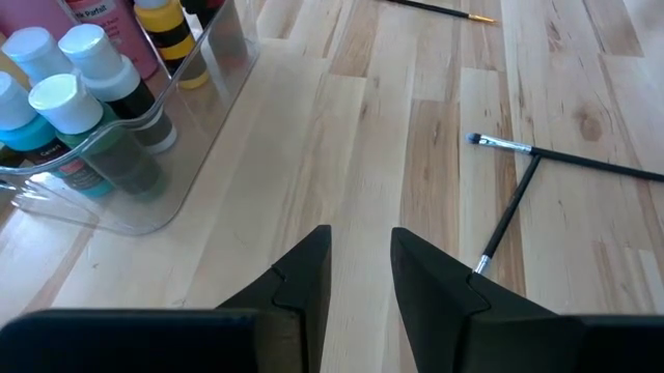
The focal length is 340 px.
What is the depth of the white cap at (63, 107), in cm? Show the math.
Actual size ≈ 2.5 cm
Edges: (48, 120), (85, 89)
Apparent size = √((85 − 48)² + (120 − 89)²) = 48 px
Distance from the camera = focal length × actual size / apparent size = 340 × 2.5 / 48 = 17.7 cm
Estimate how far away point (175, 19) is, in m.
0.255
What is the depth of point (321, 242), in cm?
9.0
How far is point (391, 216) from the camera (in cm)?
24.9
